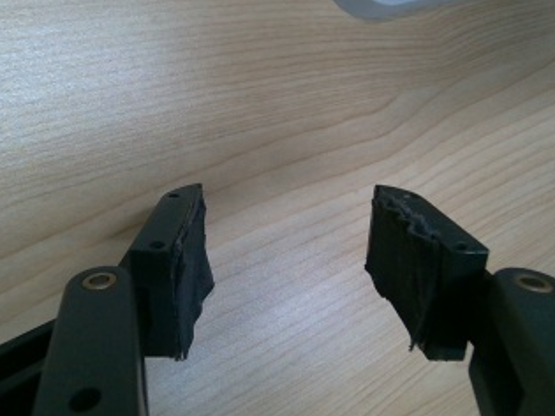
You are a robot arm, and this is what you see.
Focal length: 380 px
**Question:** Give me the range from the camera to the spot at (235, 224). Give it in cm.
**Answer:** ~12.6 cm

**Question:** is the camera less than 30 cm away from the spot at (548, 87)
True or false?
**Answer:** True

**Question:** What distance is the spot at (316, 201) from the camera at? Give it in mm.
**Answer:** ~141 mm

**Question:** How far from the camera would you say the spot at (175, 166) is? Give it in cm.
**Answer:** ~11.5 cm

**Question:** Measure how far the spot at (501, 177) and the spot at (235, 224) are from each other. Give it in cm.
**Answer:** ~14.2 cm

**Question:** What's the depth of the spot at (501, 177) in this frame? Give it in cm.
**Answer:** ~19.4 cm

